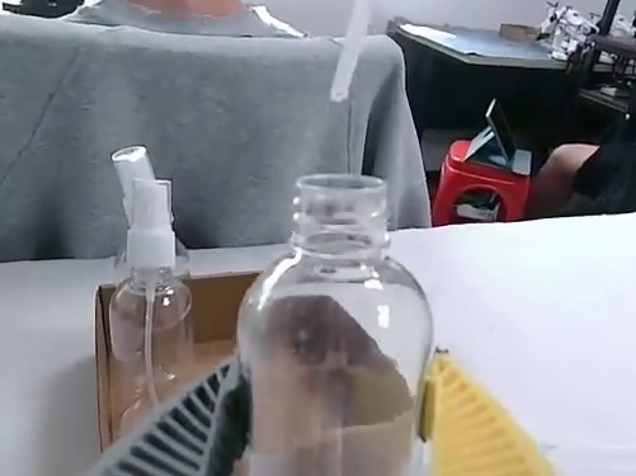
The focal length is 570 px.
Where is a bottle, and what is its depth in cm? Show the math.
Location: (334, 321)
Endpoints: (244, 366), (424, 366)
Size in pixels = 424 - 244 = 180 px
Actual size: about 3.6 cm
Distance from the camera = focal length * actual size / size in pixels = 570 * 3.6 / 180 = 11.4 cm
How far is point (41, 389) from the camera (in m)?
0.352
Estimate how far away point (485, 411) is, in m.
0.106
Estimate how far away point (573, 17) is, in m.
1.888
